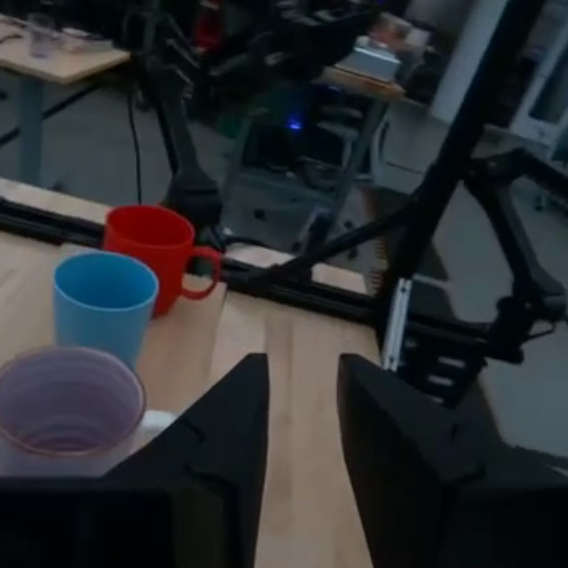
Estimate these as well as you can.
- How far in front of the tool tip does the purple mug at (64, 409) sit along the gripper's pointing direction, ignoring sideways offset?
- 182 millimetres
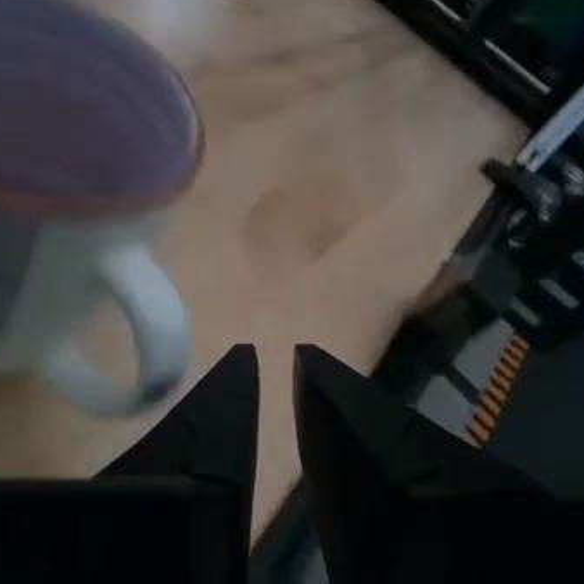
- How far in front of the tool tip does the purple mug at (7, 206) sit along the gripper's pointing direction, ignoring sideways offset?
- 14 millimetres
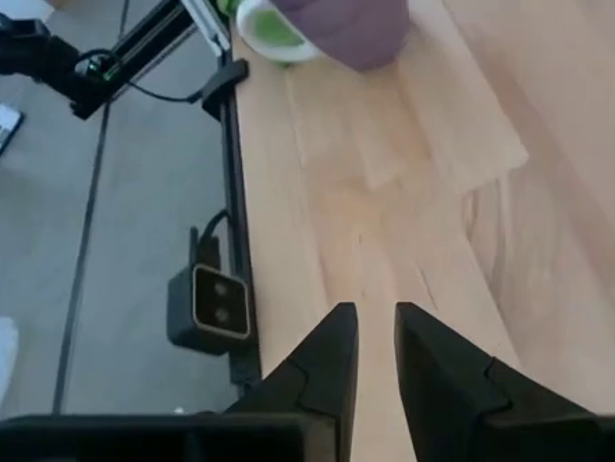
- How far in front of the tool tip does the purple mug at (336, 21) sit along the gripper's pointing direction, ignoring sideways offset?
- 218 millimetres
